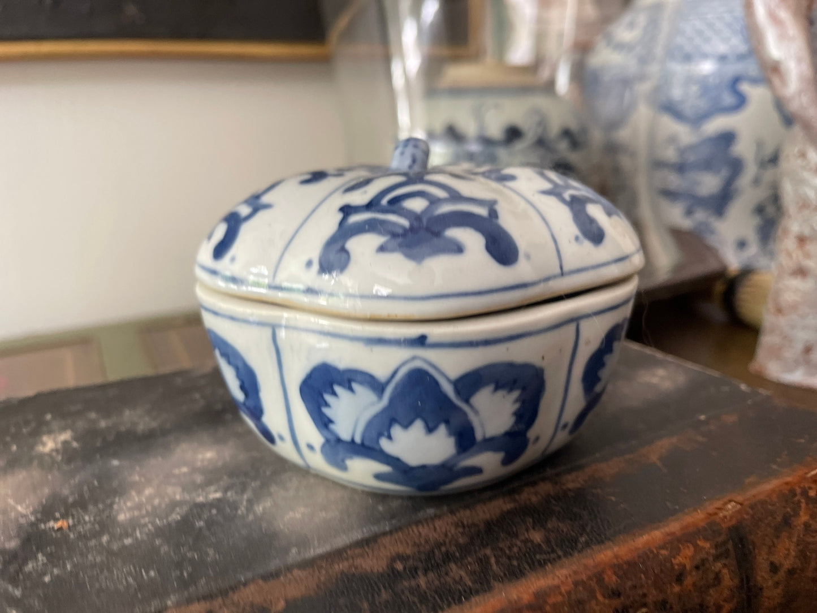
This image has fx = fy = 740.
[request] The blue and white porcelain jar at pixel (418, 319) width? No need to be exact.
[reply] 0.11 m
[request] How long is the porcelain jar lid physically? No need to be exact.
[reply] 0.11 m
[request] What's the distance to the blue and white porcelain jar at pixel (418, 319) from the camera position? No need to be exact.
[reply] 0.18 m
